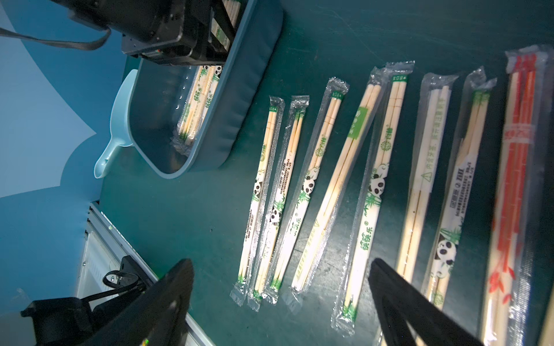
Q1. how should u move the fingers to reach the solid green label at (362, 111) (side, height, depth)
A rough figure will do.
A1. 8 centimeters to the right, 5 centimeters up and 12 centimeters forward.

Q2. Along the gripper's pointing direction, how far is the fingertip plane from the light blue scoop? A rough figure will do.
A2. 29 centimeters.

Q3. to reach the light blue scoop do the jaws go right? (Y/N)
A3. N.

